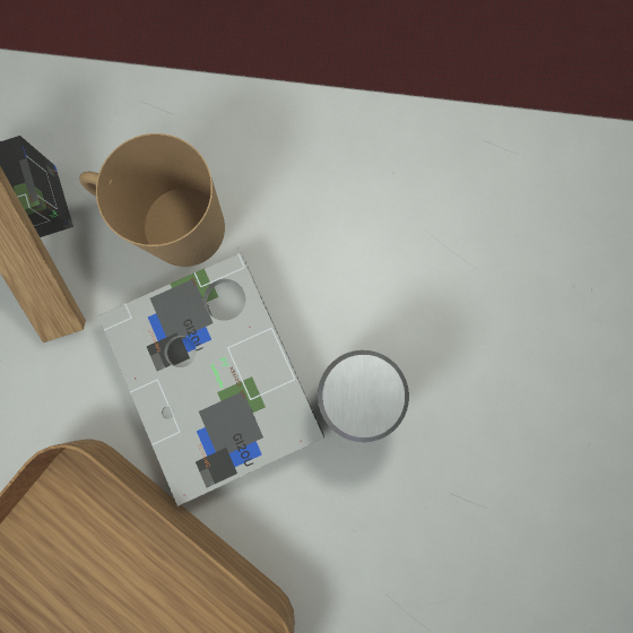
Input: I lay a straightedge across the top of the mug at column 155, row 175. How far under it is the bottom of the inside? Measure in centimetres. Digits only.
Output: 11.5
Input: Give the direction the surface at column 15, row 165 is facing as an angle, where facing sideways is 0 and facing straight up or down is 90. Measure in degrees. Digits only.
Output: 90
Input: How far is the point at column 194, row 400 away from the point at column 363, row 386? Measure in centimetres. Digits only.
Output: 16.5
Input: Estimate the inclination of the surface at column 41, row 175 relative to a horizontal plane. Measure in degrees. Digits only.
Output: 90
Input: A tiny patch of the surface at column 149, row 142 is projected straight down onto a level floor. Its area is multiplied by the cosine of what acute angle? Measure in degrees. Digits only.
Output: 87
